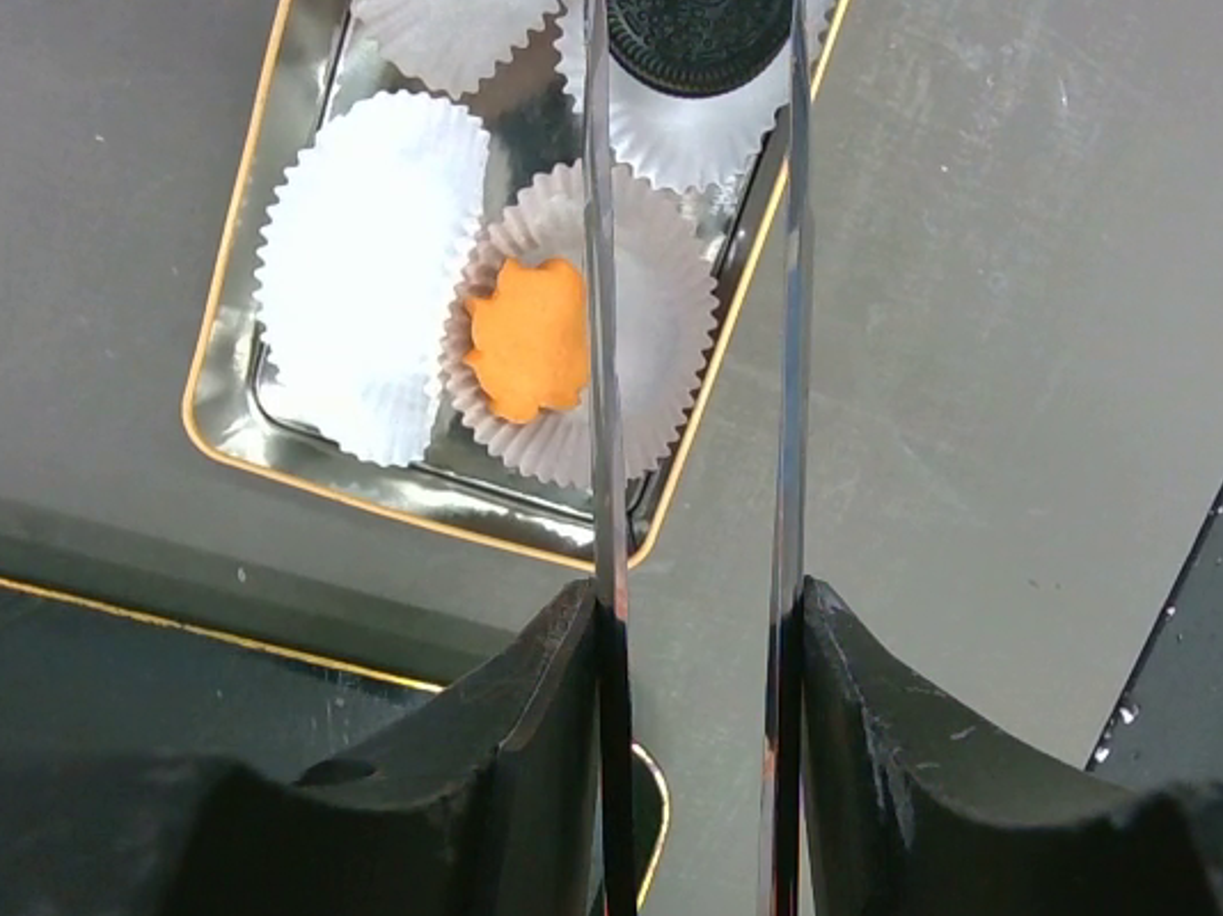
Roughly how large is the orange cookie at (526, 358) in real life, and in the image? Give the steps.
Actual span ~ 3.9 cm
Opposite edges: (526, 269), (526, 422)
Apparent span = 422 - 269 = 153 px
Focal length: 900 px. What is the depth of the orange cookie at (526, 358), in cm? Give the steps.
Distance from the camera = focal length * actual span / apparent span = 900 * 3.9 / 153 = 22.9 cm
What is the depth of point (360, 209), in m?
0.217
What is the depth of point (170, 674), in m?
0.262
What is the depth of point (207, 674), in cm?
26.3
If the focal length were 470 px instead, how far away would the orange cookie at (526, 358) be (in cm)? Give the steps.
Distance from the camera = focal length * actual span / apparent span = 470 * 3.9 / 153 = 12.0 cm
